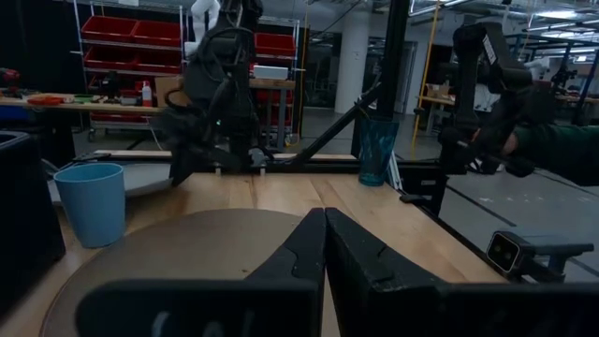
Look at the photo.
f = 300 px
What distance is there between point x=241, y=106 and point x=329, y=66, in centimetres?
Answer:
approx. 496.6 centimetres
Which one is more distant from the lens: point x=226, y=83 or point x=455, y=170?
Answer:
point x=455, y=170
What distance separates point x=415, y=166 from the camera, in centimetres?
Answer:
approx. 87.0 centimetres
Roughly how far is point x=415, y=166 from point x=226, y=83 in the actual scene, in centimetres?
Answer:
approx. 60.4 centimetres
Order point x=241, y=106 and point x=329, y=66 by distance to the camera: which is closest?
Answer:
point x=241, y=106
distance camera point x=401, y=259
Report lengths in centimetres.
Answer:
approx. 6.8 centimetres
So how far away from us is point x=301, y=176 in this picture, in centimetres?
Answer:
approx. 78.0 centimetres
